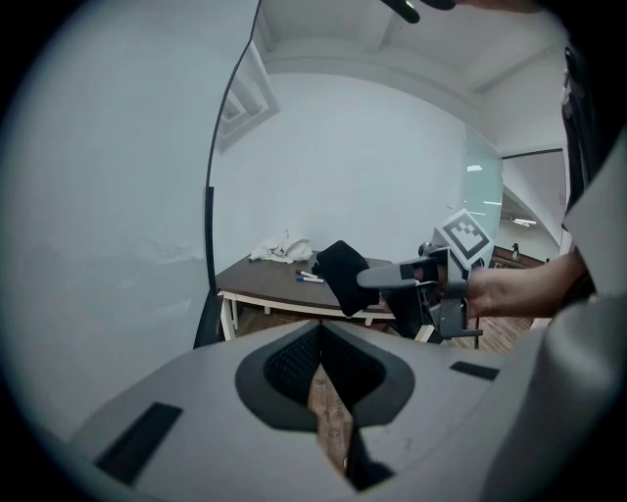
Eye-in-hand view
For this image, is pixel (436, 198) less than 2 metres away from the camera?
Answer:
yes
If you measured from the camera, would pixel (289, 231) or pixel (188, 268) be closer?
Answer:
pixel (188, 268)
What's the distance to pixel (283, 210) from the camera position (m)? Number only.
Answer:
1.243
What is the Euclidean distance between pixel (333, 275) and pixel (406, 123) (m)? Number only.
Answer:
1.622
Work out how far pixel (332, 250) is from the camera's viewpoint. Use m. Number only.
Answer:
0.226
